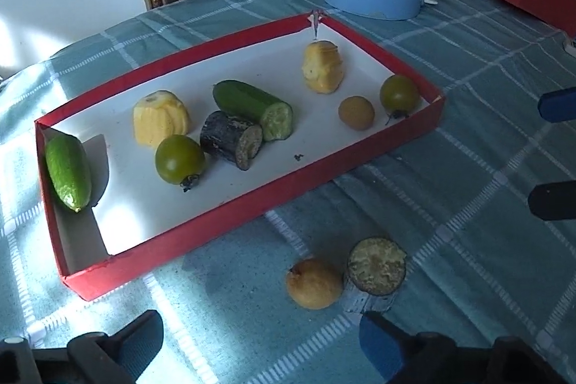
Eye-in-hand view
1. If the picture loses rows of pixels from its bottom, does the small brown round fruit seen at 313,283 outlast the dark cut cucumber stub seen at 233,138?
No.
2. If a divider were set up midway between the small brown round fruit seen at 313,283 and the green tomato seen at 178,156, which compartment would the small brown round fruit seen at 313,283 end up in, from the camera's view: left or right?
Right.
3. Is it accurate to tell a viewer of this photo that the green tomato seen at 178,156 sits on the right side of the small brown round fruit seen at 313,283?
No.
